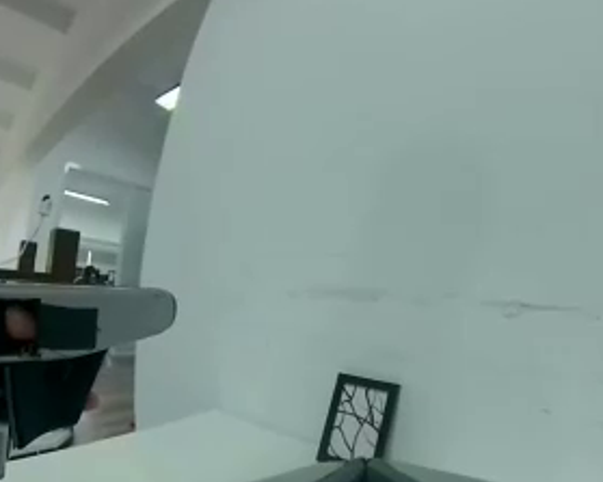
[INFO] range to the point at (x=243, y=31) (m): 0.960
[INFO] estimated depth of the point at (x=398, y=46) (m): 0.610
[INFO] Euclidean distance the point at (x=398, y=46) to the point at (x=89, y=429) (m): 2.802
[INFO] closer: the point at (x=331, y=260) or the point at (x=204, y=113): point at (x=331, y=260)
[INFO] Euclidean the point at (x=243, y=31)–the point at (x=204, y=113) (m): 0.283
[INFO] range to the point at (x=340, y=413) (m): 0.484
